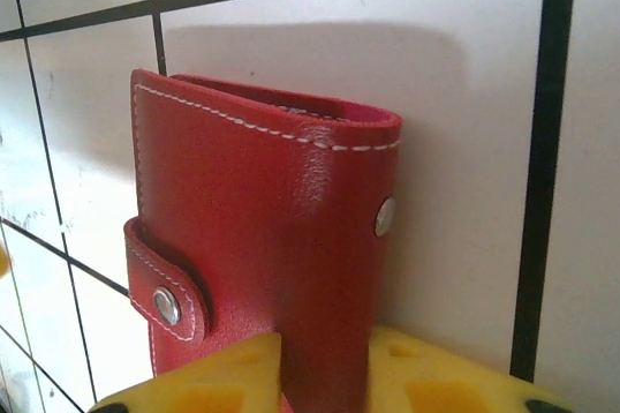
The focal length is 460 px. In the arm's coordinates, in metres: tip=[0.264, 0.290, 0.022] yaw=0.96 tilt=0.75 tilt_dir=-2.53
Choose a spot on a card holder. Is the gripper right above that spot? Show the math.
Card holder: pixel (267, 240)
Where the gripper would land: (323, 355)
Error right in the image ≈ -0.004 m
Error up in the image ≈ 0.027 m
Image right, in the arm's axes = (cos(yaw), sin(yaw)) = (cos(0.96), sin(0.96)) = (0.574, 0.819)
Image up, in the arm's axes = (-sin(yaw), cos(yaw)) = (-0.819, 0.574)
Move = error right × image right + error up × image up = -0.004 × (0.574, 0.819) + 0.027 × (-0.819, 0.574) = (-0.024, 0.012) m
Goal = tip + move = (0.264, 0.290) + (-0.024, 0.012) = (0.240, 0.302) m
Length of the move = √((-0.024)² + 0.012²) = 0.027 m
Lined up (within 0.02 m)? 0.027 ≥ 0.02, so no
